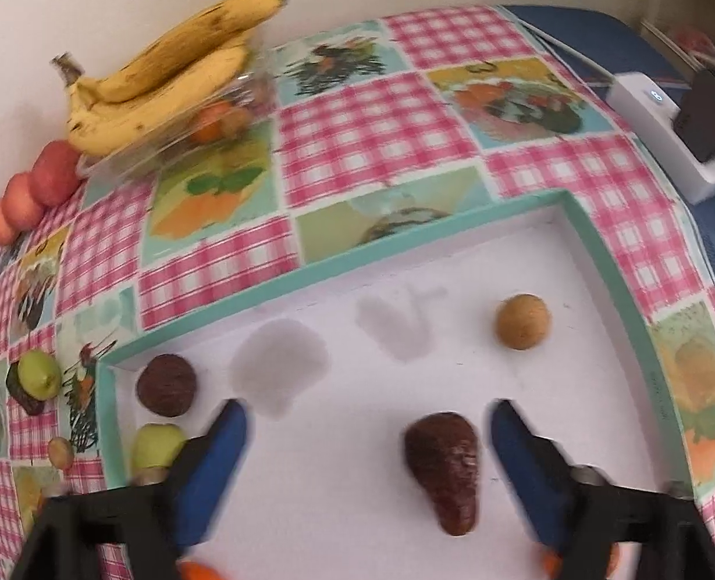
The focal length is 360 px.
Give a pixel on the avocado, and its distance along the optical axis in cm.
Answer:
(445, 477), 11.8 cm

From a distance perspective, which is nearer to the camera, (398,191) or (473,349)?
(473,349)

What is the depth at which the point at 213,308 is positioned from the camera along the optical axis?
17.1cm

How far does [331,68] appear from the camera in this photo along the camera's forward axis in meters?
0.275

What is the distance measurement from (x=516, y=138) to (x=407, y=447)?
0.624 ft

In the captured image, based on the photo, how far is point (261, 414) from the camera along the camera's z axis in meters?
0.170

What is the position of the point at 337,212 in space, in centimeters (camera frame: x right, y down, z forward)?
(-1.1, -4.4, 20.1)

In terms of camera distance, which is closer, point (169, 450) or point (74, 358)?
point (169, 450)

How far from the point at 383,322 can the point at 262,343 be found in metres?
0.065

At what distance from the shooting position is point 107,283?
8.95 inches

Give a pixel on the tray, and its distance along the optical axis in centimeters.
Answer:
(610, 264), 13.7 centimeters

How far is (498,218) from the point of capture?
0.165 metres

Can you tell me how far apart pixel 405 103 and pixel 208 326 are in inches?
7.86

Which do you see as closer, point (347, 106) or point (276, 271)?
point (276, 271)

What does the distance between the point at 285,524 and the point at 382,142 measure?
22.8cm

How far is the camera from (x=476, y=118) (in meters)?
0.210

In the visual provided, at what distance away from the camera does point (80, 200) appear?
11.74 inches

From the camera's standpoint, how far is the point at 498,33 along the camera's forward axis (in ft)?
0.849

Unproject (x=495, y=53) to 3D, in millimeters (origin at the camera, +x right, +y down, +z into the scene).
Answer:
(120, -213, 249)
